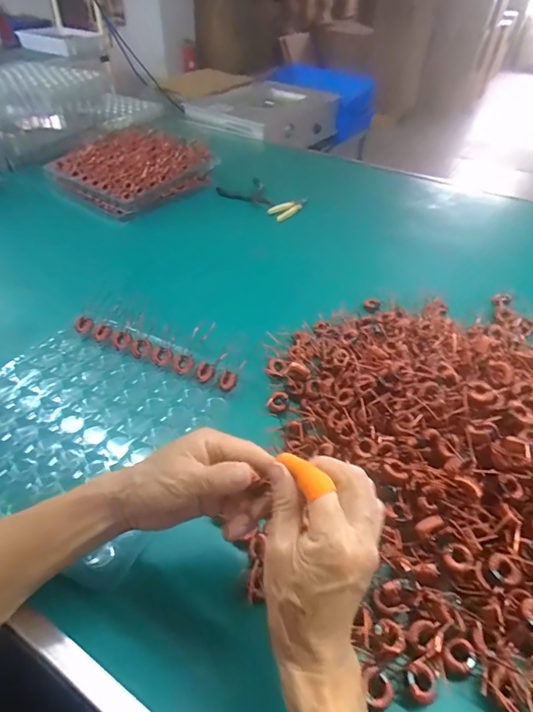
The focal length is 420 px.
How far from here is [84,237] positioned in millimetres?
962

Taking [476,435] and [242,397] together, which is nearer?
[476,435]

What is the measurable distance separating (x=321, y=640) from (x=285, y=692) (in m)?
0.037

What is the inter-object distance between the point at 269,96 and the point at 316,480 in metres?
1.562

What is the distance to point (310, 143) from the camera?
151.6 cm

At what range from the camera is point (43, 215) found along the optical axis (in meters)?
0.917

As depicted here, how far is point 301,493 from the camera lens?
281mm

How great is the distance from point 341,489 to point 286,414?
228 millimetres

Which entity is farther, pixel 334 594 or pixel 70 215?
pixel 70 215

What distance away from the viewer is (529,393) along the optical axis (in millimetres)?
410

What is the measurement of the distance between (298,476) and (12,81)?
3.445 feet

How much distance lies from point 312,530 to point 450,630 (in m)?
0.186

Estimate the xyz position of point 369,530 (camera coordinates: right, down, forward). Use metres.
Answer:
(0.065, 0.109, 0.262)

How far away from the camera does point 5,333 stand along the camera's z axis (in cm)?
57.9

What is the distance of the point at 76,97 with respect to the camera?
1.043m

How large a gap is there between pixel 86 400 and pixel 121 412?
46 millimetres

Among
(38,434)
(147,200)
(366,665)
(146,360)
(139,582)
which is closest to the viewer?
(366,665)

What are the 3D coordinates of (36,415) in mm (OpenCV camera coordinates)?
(-266, 69, 484)

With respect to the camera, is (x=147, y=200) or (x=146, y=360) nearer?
(x=146, y=360)

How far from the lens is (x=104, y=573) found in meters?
0.373

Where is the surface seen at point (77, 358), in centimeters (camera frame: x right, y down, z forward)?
(-24.9, 0.4, 55.1)

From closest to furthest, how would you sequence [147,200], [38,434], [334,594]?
[334,594] < [38,434] < [147,200]

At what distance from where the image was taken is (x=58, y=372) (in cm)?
52.8
